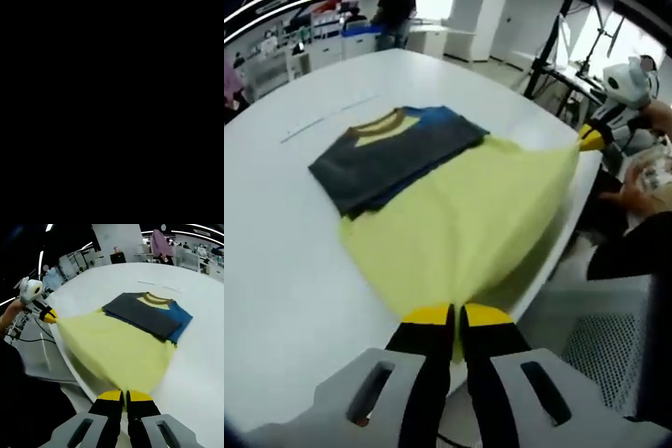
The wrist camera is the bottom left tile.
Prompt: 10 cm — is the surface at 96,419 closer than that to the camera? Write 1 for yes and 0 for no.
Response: 1

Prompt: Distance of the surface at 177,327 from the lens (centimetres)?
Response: 24.5 cm.

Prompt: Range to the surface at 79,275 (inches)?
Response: 57.2 in.

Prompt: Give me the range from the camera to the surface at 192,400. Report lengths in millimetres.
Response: 128 mm.

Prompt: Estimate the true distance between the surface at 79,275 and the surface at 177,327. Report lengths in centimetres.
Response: 177.5 cm.

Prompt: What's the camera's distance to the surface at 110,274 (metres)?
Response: 0.816 m.

